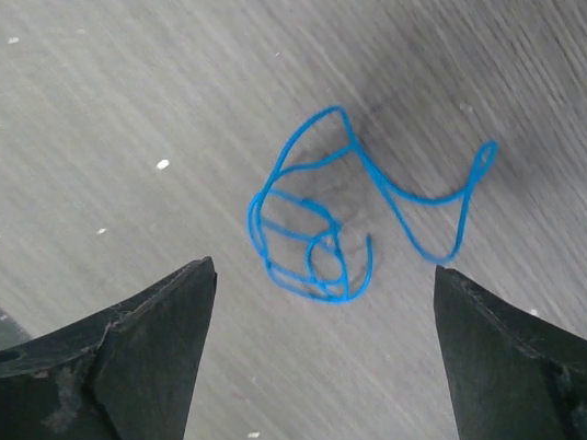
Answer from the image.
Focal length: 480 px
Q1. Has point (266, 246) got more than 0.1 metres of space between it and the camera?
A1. yes

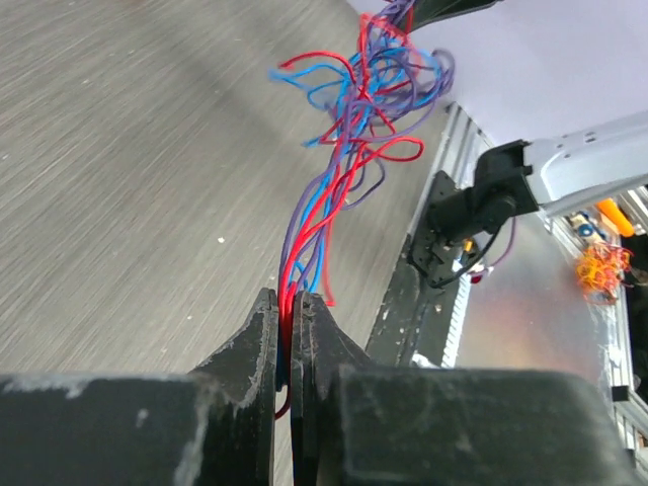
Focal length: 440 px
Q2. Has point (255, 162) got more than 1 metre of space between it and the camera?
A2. no

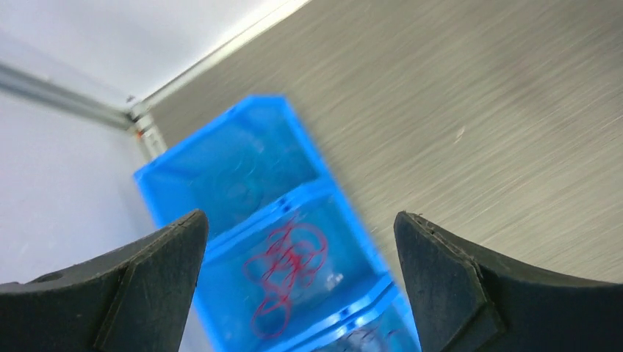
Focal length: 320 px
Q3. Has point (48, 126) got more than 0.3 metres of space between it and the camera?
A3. yes

